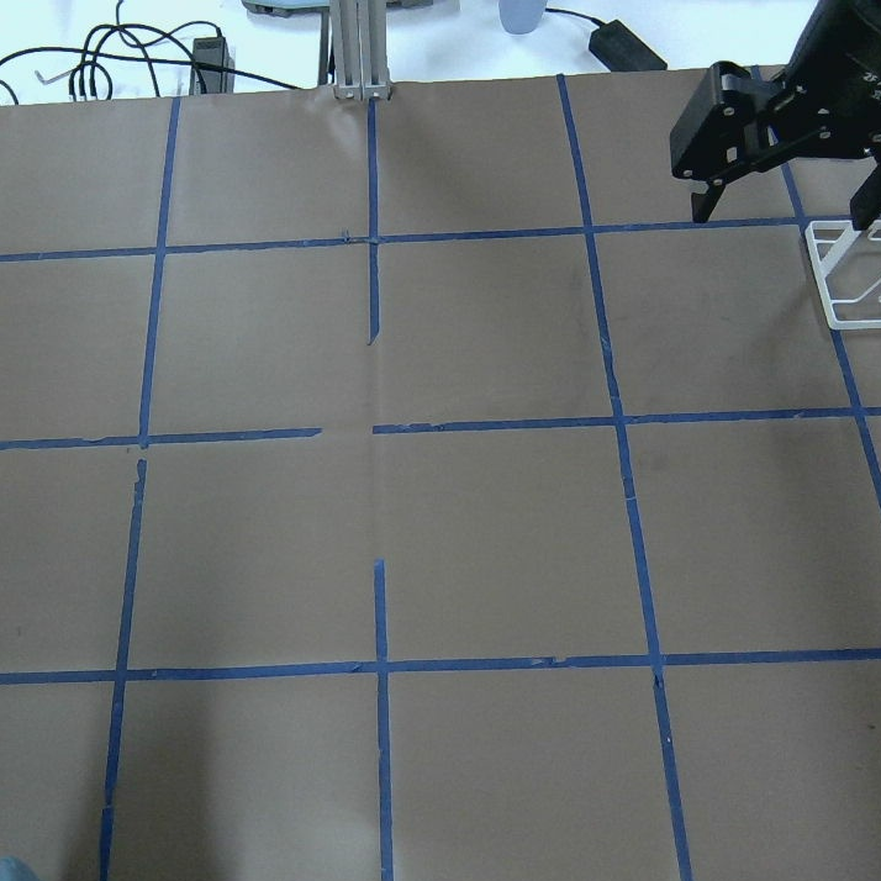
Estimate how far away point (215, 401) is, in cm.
90.9
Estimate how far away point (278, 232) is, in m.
0.991
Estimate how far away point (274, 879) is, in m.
0.719
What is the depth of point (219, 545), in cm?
84.0
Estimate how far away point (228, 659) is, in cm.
79.7
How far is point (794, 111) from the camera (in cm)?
42.3
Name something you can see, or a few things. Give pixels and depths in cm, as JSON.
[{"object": "blue cup on desk", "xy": [517, 16], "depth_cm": 118.4}, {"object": "black power adapter", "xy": [612, 45], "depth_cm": 116.8}]
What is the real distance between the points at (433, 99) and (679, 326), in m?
0.416
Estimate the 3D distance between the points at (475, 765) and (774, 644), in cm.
29.0
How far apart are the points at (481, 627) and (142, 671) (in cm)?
31.6
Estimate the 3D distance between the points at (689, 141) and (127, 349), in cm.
65.2
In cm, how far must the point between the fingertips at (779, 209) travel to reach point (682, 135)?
8.9
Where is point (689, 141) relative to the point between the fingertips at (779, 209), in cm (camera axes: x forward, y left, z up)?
-6.0, 7.6, 1.9
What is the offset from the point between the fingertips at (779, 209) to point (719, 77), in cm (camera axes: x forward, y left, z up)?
-8.8, 7.2, 4.1
